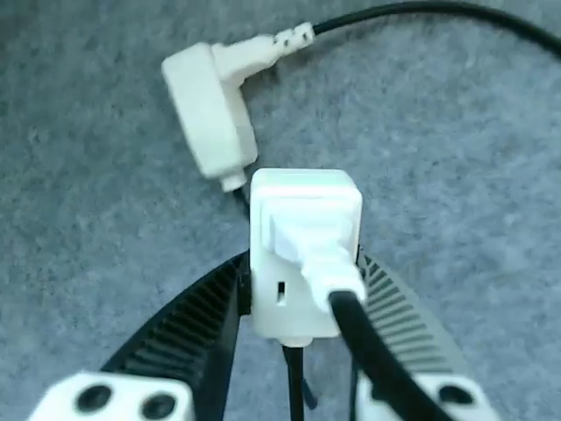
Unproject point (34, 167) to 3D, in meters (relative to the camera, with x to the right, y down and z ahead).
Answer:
(-0.127, -0.023, 0.205)

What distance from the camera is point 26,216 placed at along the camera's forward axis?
21.3 centimetres

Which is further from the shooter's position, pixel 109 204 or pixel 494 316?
pixel 109 204

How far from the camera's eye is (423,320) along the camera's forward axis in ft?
0.32

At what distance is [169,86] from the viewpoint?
0.15m

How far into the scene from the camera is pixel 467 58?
0.16m

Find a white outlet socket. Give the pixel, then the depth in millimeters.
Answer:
[302,197], 110 millimeters

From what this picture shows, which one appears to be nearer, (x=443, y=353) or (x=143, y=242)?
(x=443, y=353)

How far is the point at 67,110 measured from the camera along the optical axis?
0.20 metres

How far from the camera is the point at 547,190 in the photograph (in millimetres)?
161

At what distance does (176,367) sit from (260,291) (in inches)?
1.60

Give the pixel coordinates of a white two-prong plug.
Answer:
(307, 241)

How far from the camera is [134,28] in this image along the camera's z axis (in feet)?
0.59

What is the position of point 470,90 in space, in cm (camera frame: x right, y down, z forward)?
(7.6, -4.8, 15.8)

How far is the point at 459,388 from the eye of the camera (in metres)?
0.07

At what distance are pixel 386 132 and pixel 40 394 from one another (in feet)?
0.82

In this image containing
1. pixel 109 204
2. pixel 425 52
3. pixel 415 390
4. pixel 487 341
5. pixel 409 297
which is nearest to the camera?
pixel 415 390

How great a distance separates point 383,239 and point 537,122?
76 mm

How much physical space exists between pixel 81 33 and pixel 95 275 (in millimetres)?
121
